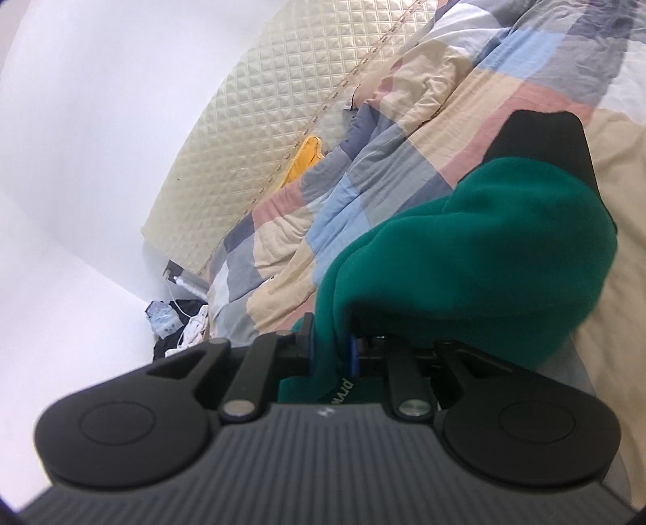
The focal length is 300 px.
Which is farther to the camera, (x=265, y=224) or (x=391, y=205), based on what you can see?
(x=265, y=224)

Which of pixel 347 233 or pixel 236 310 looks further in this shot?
pixel 236 310

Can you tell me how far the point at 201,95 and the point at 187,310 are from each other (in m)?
1.135

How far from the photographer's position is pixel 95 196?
4.381 feet

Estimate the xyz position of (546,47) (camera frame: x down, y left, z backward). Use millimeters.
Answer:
(-385, -407, -348)

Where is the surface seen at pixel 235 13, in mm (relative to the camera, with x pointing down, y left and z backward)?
(-1054, 392, -972)

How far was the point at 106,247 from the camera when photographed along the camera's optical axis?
4.932ft

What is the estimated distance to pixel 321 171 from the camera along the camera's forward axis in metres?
0.803

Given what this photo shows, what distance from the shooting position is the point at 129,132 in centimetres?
120.1

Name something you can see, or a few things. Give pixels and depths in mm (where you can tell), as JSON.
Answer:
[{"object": "green garment", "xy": [485, 250]}, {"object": "black cuff", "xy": [541, 137]}, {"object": "quilt", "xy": [404, 121], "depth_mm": 650}]

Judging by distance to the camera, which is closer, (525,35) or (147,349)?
(525,35)

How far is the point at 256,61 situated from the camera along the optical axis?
39.81 inches

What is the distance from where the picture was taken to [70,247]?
4.780 feet

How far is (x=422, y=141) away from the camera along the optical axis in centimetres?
58.6

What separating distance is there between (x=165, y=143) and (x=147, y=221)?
40.8 centimetres

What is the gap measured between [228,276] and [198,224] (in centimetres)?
53.3

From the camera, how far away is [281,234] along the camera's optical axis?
2.855 ft

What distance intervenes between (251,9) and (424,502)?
1480 mm
